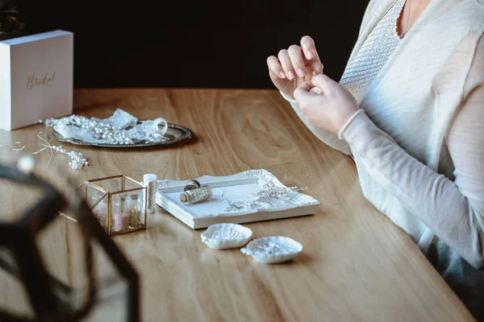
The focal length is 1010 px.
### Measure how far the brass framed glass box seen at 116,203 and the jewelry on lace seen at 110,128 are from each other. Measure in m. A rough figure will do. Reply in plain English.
Around 0.5 m, point to point.

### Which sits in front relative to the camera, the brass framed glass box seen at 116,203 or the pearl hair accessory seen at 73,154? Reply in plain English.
The brass framed glass box is closer.

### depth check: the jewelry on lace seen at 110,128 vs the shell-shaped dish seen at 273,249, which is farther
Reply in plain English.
The more distant is the jewelry on lace.

